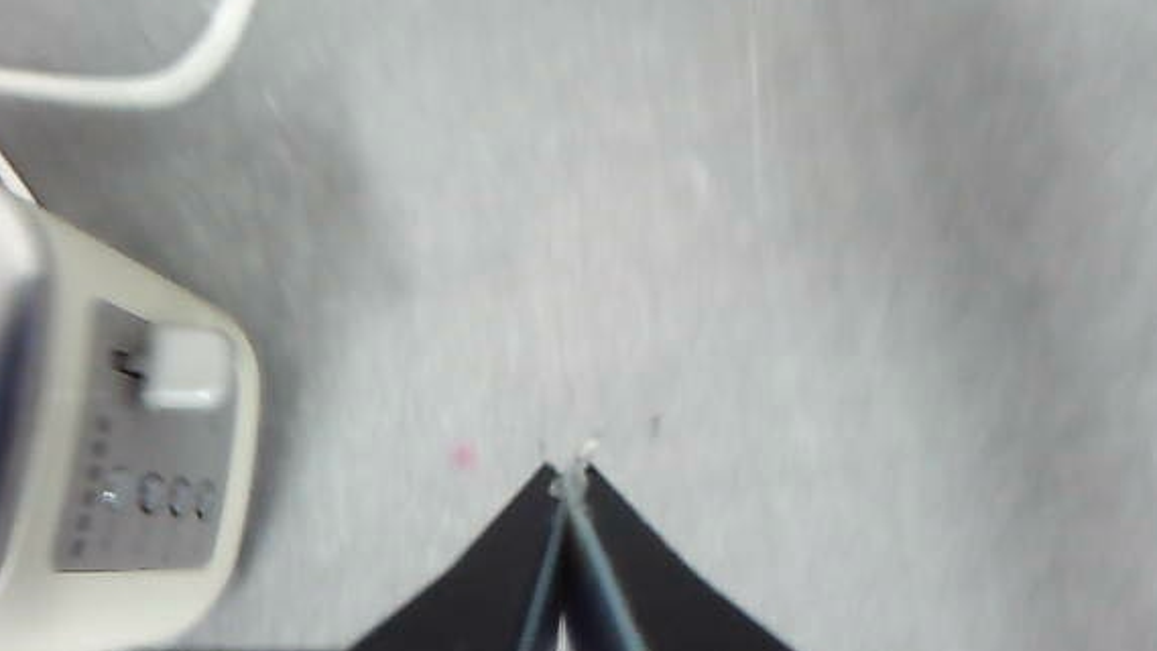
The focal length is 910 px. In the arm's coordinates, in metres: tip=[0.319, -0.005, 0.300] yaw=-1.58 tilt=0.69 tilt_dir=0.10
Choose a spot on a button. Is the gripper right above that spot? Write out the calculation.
Button: pixel (153, 485)
Going straight down, the gripper lands at: (629, 561)
Offset right in the picture ≈ -0.158 m
Offset up in the picture ≈ 0.020 m
Picture right, in the arm's axes = (cos(yaw), sin(yaw)) = (cos(-1.58), sin(-1.58)) = (-0.009, -1.000)
Picture up, in the arm's axes = (-sin(yaw), cos(yaw)) = (1.000, -0.009)
Move = offset right × picture right + offset up × picture up = -0.158 × (-0.009, -1.000) + 0.020 × (1.000, -0.009) = (0.021, 0.158) m
New position = tip + move = (0.319, -0.005) + (0.021, 0.158) = (0.340, 0.153) m
Length of the move = √(0.021² + 0.158²) = 0.159 m
Lined up (within 0.02 m)? 0.159 ≥ 0.02, so no
